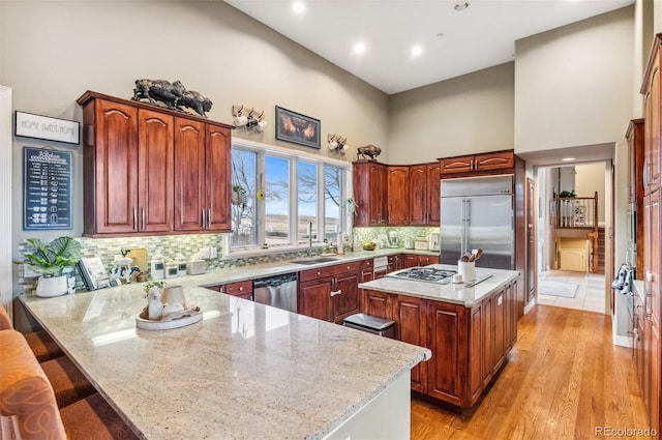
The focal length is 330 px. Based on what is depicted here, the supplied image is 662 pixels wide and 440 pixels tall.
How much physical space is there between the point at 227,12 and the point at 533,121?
13.7 ft

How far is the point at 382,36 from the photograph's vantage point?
4.58 meters

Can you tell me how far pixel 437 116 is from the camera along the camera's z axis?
19.9ft

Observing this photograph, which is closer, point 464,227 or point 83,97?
point 83,97

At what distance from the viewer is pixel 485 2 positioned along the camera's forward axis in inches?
153

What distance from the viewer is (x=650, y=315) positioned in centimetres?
207

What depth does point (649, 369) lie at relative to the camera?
2.15m

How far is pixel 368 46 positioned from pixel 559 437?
489cm

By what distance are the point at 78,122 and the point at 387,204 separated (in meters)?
4.52

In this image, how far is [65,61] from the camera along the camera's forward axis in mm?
2693

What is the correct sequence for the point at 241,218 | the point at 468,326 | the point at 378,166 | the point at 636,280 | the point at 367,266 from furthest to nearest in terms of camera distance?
the point at 378,166, the point at 367,266, the point at 241,218, the point at 636,280, the point at 468,326

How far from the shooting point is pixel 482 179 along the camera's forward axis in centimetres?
495

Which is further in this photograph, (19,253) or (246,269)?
(246,269)

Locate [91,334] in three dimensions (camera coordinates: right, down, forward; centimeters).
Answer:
(-117, 56, 162)

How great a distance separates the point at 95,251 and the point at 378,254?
361cm

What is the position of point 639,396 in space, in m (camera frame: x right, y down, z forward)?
(2.58, 1.47, 2.76)

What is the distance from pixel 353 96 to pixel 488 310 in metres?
4.31

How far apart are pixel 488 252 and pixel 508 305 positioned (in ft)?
6.05

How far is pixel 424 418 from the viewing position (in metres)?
2.50

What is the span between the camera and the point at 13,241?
2.45m

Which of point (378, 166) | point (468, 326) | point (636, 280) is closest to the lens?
point (468, 326)

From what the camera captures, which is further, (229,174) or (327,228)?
(327,228)

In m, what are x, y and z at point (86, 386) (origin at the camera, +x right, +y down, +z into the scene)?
(-1.21, 0.82, 1.63)
